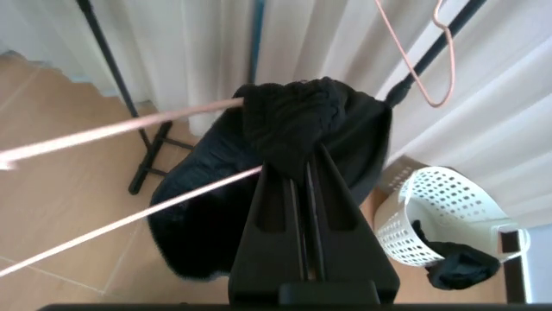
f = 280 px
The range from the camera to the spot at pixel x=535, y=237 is 1.27 m.
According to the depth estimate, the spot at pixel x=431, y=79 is 0.82 m from the camera.
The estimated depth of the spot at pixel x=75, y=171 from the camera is 1.24 m.
